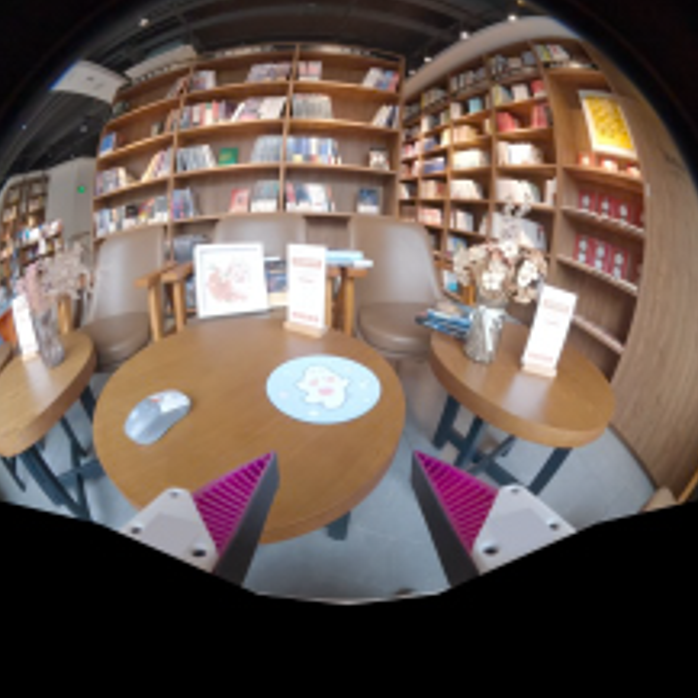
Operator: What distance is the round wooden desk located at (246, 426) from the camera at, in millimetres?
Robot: 384
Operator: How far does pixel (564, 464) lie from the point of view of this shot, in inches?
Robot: 35.6
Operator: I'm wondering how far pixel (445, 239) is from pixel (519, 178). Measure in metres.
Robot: 1.335
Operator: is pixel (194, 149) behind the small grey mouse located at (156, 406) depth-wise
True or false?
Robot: True
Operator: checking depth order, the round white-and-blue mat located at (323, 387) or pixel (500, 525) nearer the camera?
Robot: pixel (500, 525)
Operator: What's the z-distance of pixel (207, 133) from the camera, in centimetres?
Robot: 144.3
